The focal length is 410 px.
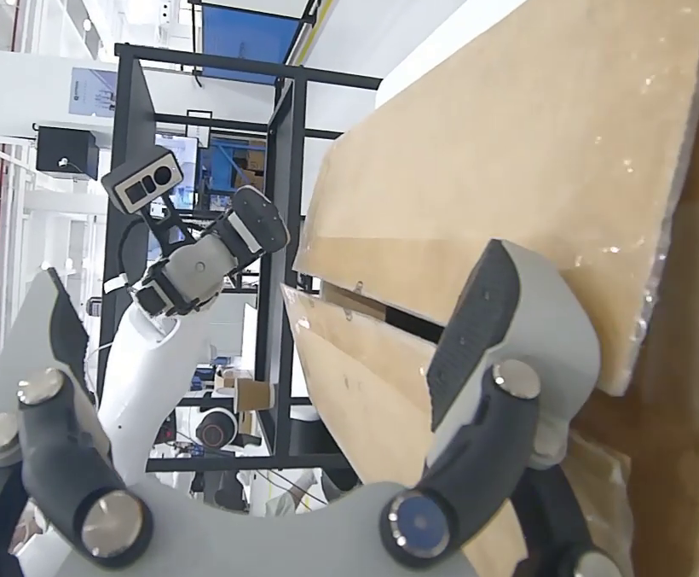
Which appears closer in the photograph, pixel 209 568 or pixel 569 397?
pixel 209 568

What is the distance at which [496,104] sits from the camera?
0.452 ft

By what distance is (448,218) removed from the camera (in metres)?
0.161

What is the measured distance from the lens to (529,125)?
0.400 ft

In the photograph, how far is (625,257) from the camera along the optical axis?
0.296ft

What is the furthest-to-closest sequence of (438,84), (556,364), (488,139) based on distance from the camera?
(438,84), (488,139), (556,364)

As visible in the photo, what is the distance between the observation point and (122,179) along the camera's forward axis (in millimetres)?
310

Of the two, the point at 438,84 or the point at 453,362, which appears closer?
the point at 453,362

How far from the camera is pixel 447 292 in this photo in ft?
0.515

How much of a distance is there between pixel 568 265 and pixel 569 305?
0.069ft

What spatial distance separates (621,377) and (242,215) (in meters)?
0.276

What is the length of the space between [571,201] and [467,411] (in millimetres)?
60

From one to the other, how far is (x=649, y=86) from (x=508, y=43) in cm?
5.9

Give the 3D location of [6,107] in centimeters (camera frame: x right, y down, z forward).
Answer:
(-286.8, -145.1, 284.8)

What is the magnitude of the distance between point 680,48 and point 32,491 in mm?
146

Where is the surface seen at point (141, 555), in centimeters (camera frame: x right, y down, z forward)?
(-2.7, 3.5, 5.5)

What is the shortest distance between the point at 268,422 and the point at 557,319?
3.047 feet

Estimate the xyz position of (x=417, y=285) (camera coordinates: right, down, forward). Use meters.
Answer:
(0.027, 0.001, 0.178)

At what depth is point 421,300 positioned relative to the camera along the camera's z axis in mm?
172

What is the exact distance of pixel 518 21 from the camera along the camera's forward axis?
129mm

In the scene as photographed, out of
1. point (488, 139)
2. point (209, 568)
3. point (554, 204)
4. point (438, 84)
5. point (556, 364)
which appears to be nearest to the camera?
point (209, 568)

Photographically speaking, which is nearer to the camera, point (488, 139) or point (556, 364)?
point (556, 364)

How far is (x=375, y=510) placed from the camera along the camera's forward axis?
0.210ft
